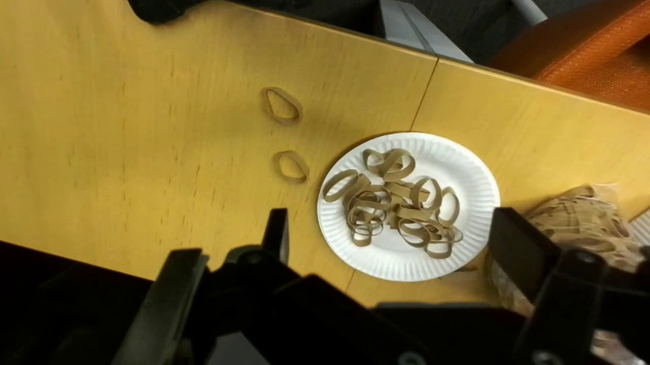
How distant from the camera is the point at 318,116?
441 millimetres

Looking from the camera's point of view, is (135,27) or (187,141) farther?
(187,141)

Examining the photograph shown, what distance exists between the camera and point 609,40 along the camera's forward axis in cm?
45.1

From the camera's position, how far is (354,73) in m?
0.410

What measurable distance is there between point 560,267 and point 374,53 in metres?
0.331

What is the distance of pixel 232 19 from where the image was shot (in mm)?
399

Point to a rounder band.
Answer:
(295,179)

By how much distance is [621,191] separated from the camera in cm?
44.4

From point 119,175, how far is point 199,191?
117 mm

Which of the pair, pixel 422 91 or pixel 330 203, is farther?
pixel 330 203

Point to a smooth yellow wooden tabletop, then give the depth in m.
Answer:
(177, 126), 0.473 m

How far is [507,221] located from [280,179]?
37.1 centimetres

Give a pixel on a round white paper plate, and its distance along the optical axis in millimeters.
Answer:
(478, 177), 448 millimeters

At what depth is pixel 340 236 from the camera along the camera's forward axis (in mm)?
520

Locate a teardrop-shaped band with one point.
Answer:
(290, 121)

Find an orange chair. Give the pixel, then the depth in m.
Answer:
[610, 76], 0.494 m

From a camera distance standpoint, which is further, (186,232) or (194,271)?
(186,232)

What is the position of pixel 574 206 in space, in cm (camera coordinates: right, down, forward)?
(28.2, 2.6, 42.1)

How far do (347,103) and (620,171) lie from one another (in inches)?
12.80

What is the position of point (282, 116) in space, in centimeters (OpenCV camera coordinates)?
(-5.0, -8.1, 44.7)

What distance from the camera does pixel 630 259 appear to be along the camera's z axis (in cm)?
35.7

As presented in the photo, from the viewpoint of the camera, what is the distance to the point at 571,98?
396mm
